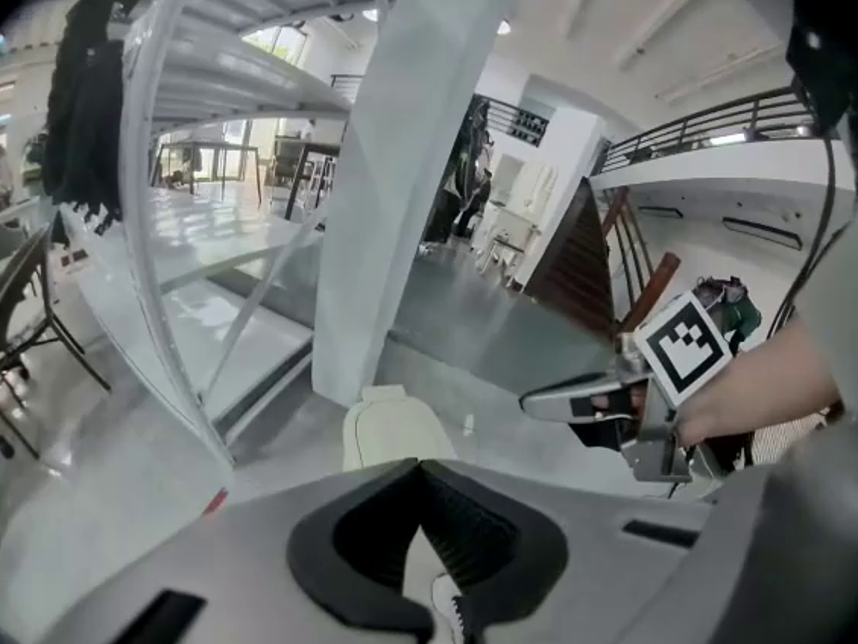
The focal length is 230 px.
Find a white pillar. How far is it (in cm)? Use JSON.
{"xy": [406, 164], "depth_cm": 42.5}
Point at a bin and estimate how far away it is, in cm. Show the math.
Pixel: (389, 427)
Opposite edges: (342, 430), (437, 419)
Apparent size = sqrt((437 - 342)^2 + (430 - 419)^2) = 96 px
Actual size ≈ 20.5 cm
Depth = focal length * actual size / apparent size = 230 * 20.5 / 96 = 49.1 cm
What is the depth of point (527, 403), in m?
0.219
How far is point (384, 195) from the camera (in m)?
0.471
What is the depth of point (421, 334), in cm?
101.9
